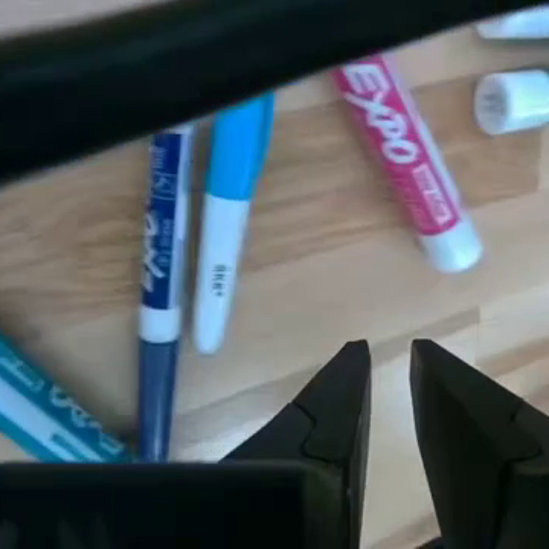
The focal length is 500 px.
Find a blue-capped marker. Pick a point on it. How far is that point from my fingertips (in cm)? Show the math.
Where the fingertips would meet: at (395, 365), depth ≈ 11.0 cm
Blue-capped marker: at (243, 122), depth ≈ 12.5 cm
Forward = object depth − fingertip depth = 12.5 − 11.0 = 1.5 cm
Right of the fingertips ≈ -3.7 cm
Down from the fingertips ≈ -5.9 cm
Straight-line distance = √(forward² + right² + down²) = √(1.5² + (-3.7)² + (-5.9)²) = 7.1 cm
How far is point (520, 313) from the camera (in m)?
0.216
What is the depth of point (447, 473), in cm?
8.2
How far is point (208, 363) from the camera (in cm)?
16.2
